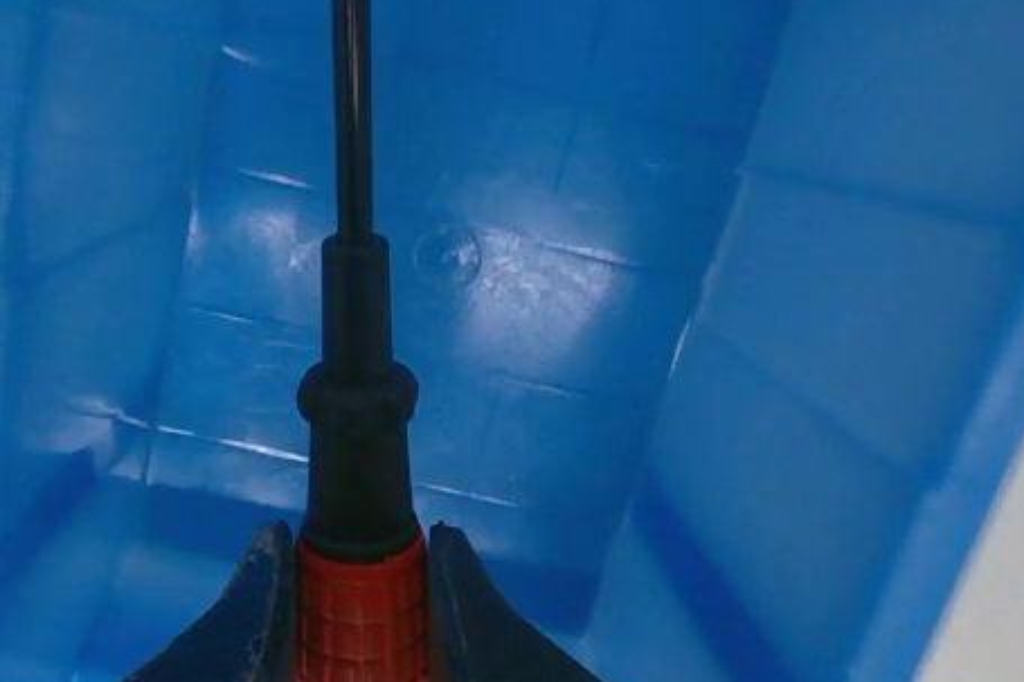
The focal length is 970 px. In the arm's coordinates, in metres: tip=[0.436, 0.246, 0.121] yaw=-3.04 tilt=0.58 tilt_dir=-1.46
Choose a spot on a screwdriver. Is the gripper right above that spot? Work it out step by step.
Screwdriver: at (361, 536)
Going straight down, the gripper lands at: (371, 543)
Error right in the picture ≈ -0.001 m
Error up in the picture ≈ 0.009 m
Picture right, in the arm's axes = (cos(yaw), sin(yaw)) = (cos(-3.04), sin(-3.04)) = (-0.995, -0.101)
Picture up, in the arm's axes = (-sin(yaw), cos(yaw)) = (0.101, -0.995)
Move = error right × picture right + error up × picture up = -0.001 × (-0.995, -0.101) + 0.009 × (0.101, -0.995) = (0.002, -0.009) m
New position = tip + move = (0.436, 0.246) + (0.002, -0.009) = (0.438, 0.237) m
Distance to move = √(0.002² + (-0.009)²) = 0.009 m
Lined up (within 0.02 m)? 0.009 < 0.02, so yes
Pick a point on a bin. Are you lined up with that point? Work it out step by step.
Bin: at (779, 104)
Going straight down, the gripper lands at: (371, 543)
Error right in the picture ≈ 0.090 m
Error up in the picture ≈ 0.066 m
Picture right, in the arm's axes = (cos(yaw), sin(yaw)) = (cos(-3.04), sin(-3.04)) = (-0.995, -0.101)
Picture up, in the arm's axes = (-sin(yaw), cos(yaw)) = (0.101, -0.995)
Move = error right × picture right + error up × picture up = 0.090 × (-0.995, -0.101) + 0.066 × (0.101, -0.995) = (-0.083, -0.075) m
New position = tip + move = (0.436, 0.246) + (-0.083, -0.075) = (0.353, 0.171) m
Distance to move = √((-0.083)² + (-0.075)²) = 0.112 m
Lined up (within 0.02 m)? 0.112 ≥ 0.02, so no
